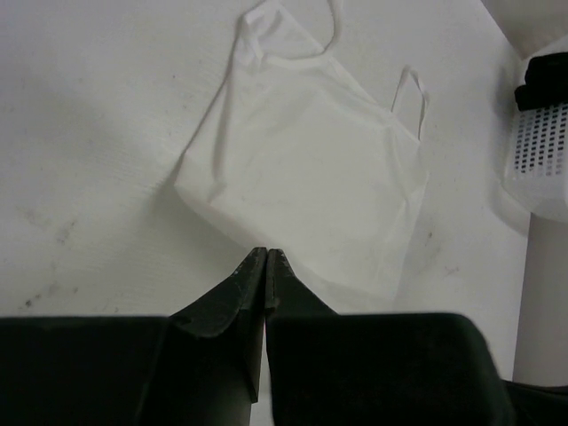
Input: how much deeper in the frame is point 459,110 than point 185,145
Round it.
Output: 26 cm
Input: How far does the camera sit from point 33,74? Round it.
Output: 22 cm
Input: I want to know how far point 230,110 is from the camera. Round it.
Output: 30 cm
